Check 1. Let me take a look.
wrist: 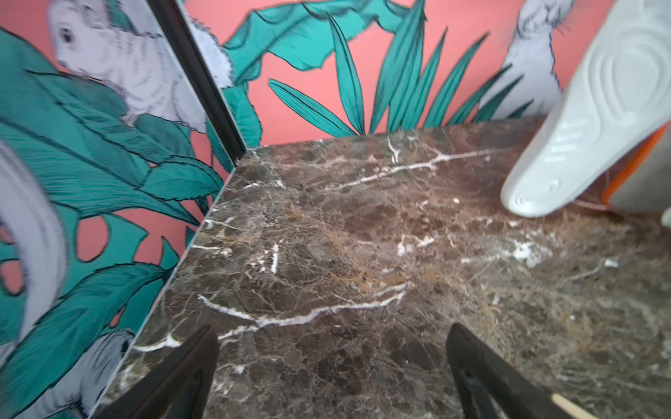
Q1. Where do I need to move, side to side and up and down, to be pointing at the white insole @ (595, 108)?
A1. About 18.8 centimetres right and 6.9 centimetres up.

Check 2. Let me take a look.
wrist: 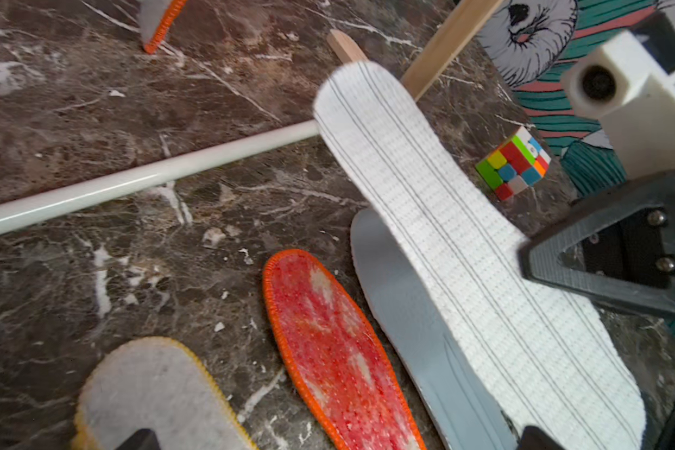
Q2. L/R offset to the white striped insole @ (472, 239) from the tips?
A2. From here, 6.2 centimetres right.

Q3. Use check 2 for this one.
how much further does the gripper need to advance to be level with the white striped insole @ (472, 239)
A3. 8.5 centimetres ahead.

